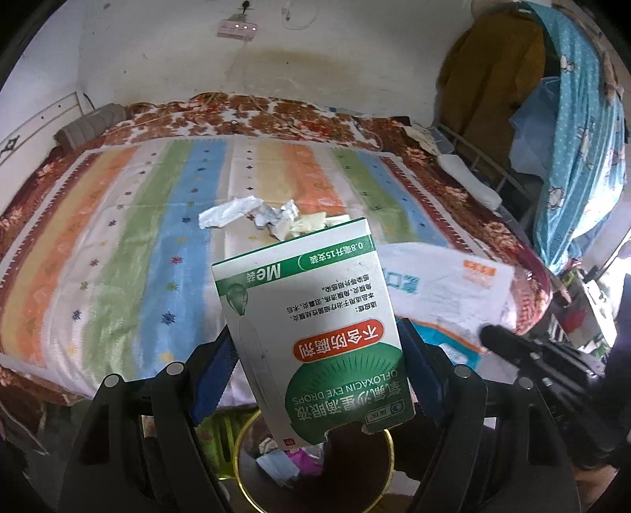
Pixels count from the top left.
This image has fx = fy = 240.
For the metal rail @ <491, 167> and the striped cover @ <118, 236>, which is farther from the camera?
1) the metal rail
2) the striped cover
1) the metal rail
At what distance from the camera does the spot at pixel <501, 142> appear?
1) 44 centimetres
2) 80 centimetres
2) 80 centimetres
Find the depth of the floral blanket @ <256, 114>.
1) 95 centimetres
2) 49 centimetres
1) 95 centimetres
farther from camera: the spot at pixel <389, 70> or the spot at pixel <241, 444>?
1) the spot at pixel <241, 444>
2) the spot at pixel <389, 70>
2) the spot at pixel <389, 70>
